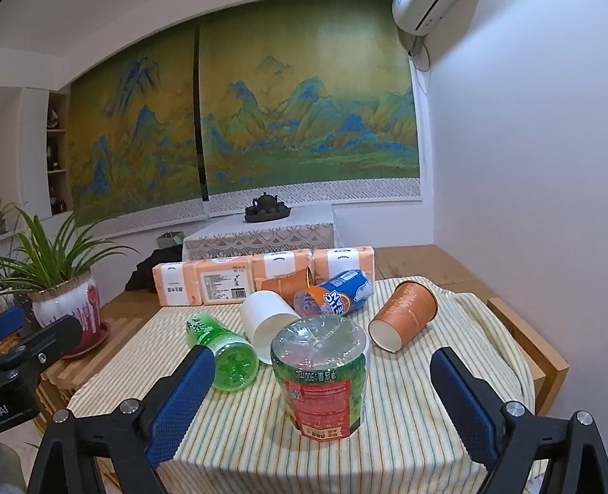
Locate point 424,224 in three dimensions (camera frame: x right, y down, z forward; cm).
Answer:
(85.0, -16.8, 185.5)

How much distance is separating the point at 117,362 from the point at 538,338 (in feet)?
2.268

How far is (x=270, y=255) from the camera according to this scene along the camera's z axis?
0.527 metres

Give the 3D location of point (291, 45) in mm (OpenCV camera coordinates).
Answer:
(-113, -1413, 1584)

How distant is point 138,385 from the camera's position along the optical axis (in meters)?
0.302

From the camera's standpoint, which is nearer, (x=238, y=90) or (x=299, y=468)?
(x=299, y=468)

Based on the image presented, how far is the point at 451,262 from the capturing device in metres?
1.510

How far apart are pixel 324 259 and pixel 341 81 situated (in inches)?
63.84

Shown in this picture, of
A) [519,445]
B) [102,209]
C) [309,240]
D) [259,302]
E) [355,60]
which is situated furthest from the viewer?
[102,209]

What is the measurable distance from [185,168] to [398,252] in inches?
63.15

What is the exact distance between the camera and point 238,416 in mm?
256

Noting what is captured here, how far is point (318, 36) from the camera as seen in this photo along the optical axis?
1553 mm

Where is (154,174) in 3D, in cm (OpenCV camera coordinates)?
(-114.1, -57.0, 186.3)

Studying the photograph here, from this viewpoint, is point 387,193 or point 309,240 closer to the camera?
point 309,240

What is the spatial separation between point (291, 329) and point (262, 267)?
293 mm

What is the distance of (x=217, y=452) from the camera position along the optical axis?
206 millimetres

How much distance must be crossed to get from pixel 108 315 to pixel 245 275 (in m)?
1.242

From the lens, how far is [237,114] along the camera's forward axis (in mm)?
1741

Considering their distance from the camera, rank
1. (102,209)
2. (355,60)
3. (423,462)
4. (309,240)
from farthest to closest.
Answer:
(102,209) > (355,60) > (309,240) > (423,462)

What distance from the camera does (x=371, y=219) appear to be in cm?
188.3

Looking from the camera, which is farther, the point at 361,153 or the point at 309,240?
the point at 361,153

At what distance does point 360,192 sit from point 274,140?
2.213 ft

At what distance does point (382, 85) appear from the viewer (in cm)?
161.9
